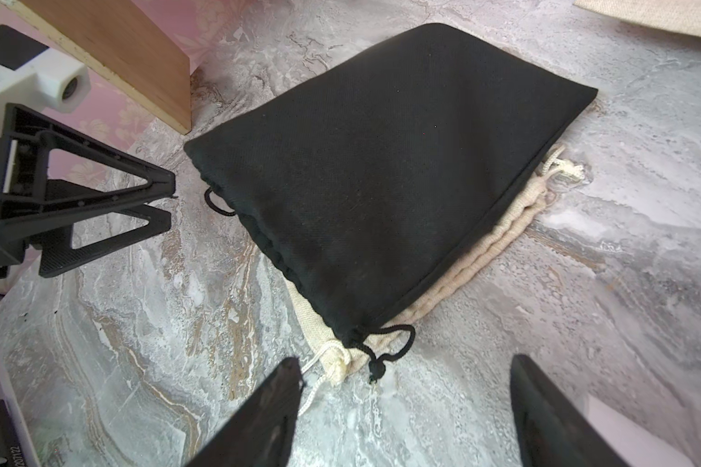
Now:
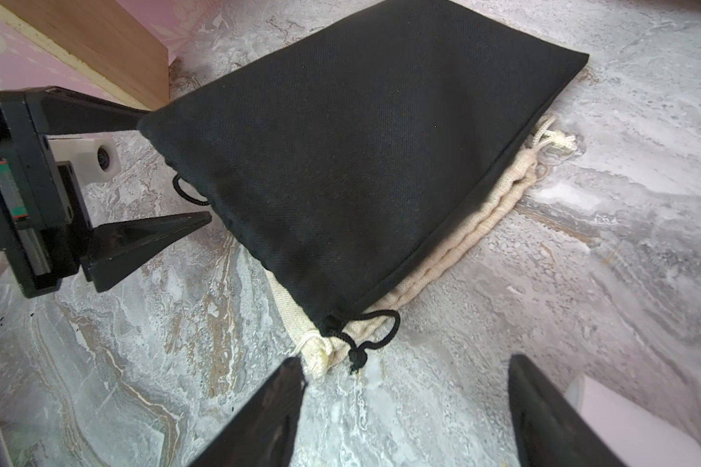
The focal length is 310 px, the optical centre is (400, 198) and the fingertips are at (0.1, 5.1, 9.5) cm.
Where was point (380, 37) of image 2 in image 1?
[401, 65]
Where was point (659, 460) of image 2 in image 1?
out of view
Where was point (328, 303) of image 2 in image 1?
[353, 318]
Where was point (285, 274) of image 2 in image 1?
[317, 291]
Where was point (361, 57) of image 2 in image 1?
[383, 84]
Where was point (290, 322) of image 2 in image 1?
[310, 332]
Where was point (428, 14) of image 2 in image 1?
[448, 47]
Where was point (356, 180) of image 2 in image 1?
[380, 204]
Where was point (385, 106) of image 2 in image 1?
[407, 135]
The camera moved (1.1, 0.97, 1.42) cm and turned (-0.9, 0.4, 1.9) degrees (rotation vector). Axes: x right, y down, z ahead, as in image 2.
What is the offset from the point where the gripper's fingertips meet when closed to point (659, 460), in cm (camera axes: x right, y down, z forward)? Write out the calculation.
In image 1: out of view, so can't triangulate
Depth: about 9.9 cm
Right of the camera: about 8.3 cm
Down from the camera: about 7.8 cm
Offset = (right, down, depth) - fingertips = (8.3, 7.8, 9.9) - (0.1, 5.1, 9.5) = (8.2, 2.7, 0.4) cm
Between the fingers? no
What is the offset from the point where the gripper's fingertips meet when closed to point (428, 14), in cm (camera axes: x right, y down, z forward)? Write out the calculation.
In image 1: (448, 47)
Lens distortion: small, but non-square pixels can throw off triangulation
Depth: about 25.3 cm
Right of the camera: about 2.3 cm
Down from the camera: about -14.0 cm
Offset = (right, down, depth) - fingertips = (2.3, -14.0, 25.3) - (0.1, 5.1, 9.5) = (2.2, -19.1, 15.8) cm
Between the fingers? no
